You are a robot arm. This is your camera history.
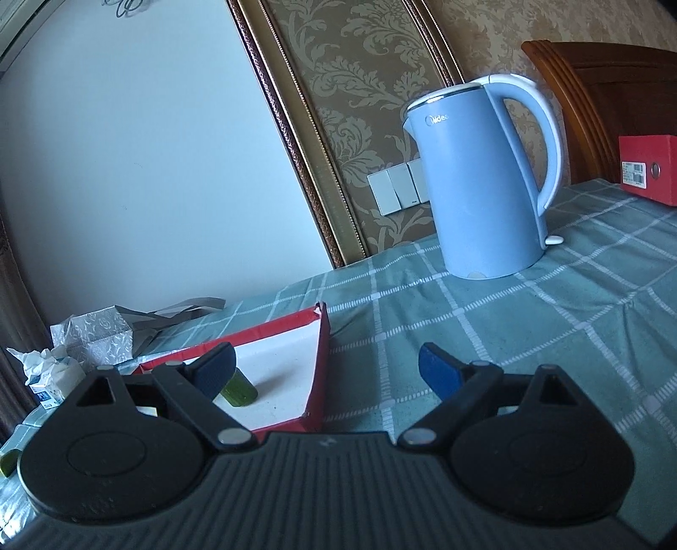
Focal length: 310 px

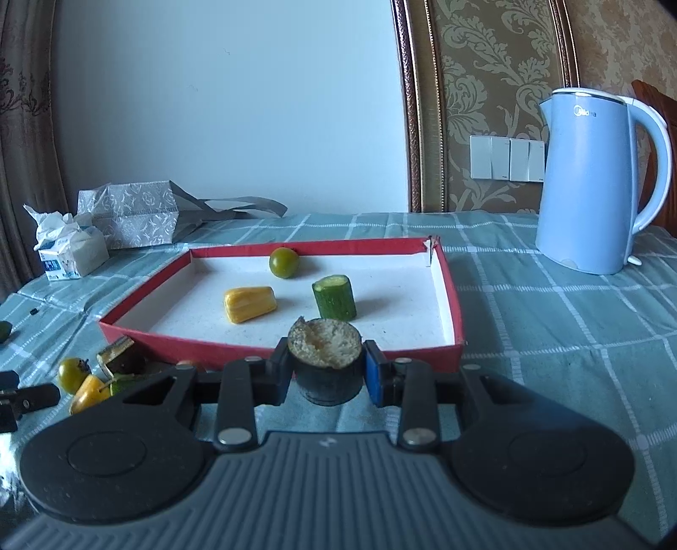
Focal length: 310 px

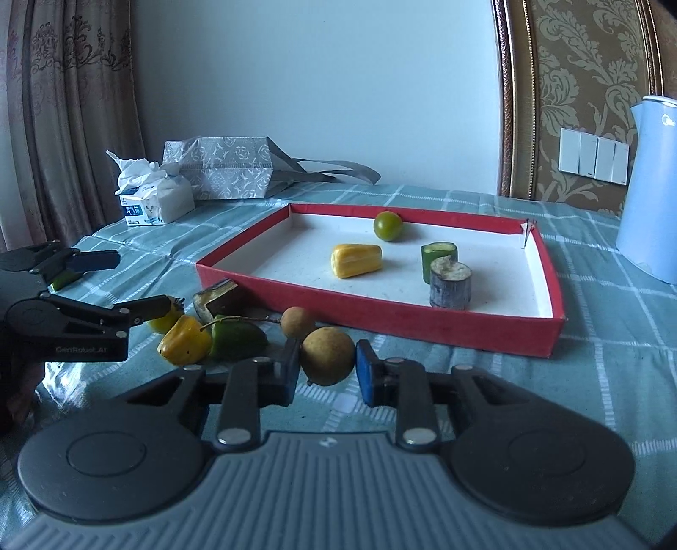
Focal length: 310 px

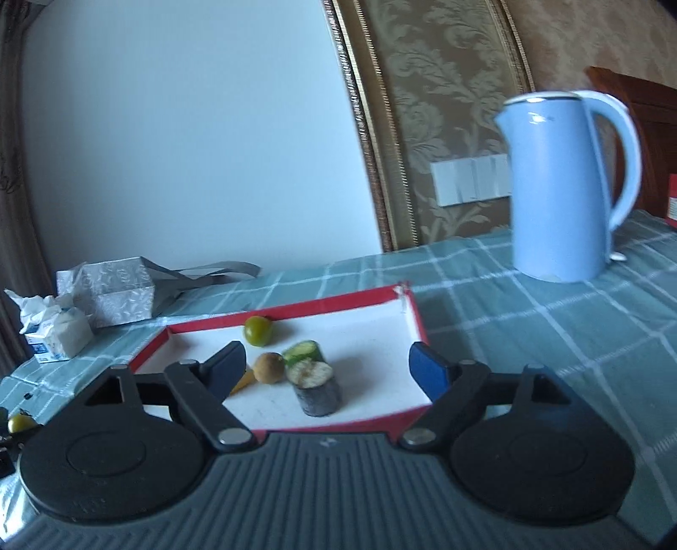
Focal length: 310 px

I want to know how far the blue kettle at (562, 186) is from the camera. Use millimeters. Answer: Around 281 mm.
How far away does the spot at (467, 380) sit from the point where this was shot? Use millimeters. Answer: Around 78 mm.
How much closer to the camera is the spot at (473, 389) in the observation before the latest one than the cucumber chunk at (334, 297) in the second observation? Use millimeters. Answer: 190 mm.
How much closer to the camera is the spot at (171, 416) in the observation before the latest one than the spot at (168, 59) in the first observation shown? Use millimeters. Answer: 559 mm.
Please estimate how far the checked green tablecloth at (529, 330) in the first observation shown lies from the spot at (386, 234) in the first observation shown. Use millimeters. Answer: Around 442 mm.
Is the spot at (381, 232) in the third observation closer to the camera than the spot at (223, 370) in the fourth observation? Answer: Nope.
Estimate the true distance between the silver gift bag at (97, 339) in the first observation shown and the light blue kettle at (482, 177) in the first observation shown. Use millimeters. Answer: Around 755 mm.
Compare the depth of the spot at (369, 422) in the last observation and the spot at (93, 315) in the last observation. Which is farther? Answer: The spot at (93, 315) in the last observation.
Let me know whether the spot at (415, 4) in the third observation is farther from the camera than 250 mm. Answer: Yep.
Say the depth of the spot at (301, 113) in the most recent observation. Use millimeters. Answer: Around 639 mm.
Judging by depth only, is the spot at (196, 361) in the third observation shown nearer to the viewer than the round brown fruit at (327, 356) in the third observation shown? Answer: Nope.
